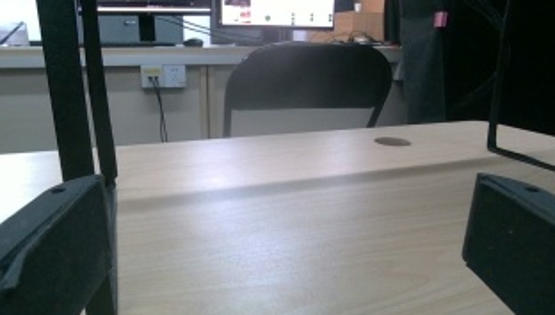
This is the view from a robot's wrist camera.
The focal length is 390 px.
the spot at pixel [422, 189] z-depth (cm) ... 37.7
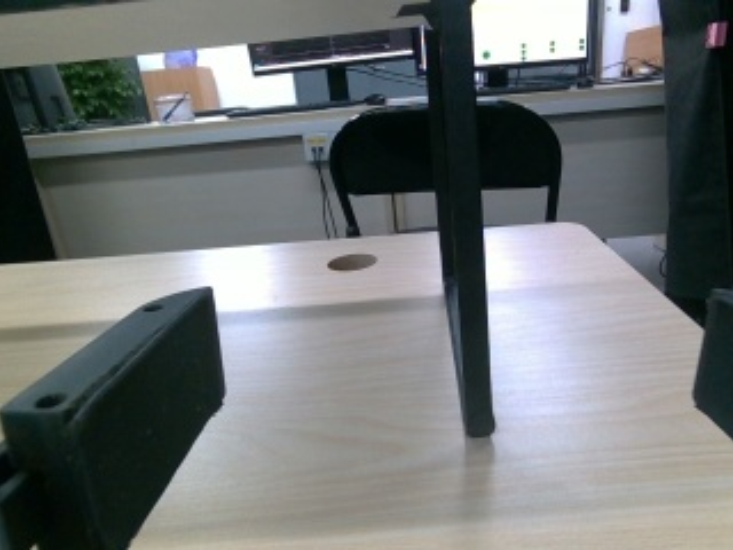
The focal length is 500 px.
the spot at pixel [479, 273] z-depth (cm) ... 20.7
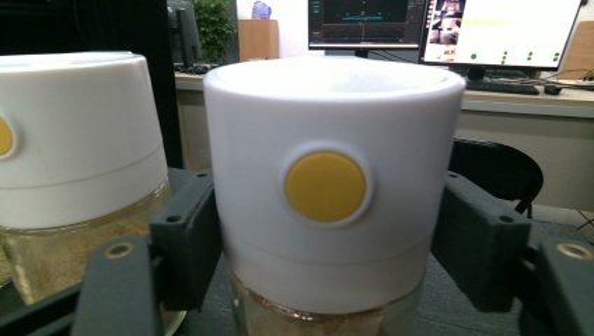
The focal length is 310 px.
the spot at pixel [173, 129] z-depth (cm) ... 138.2
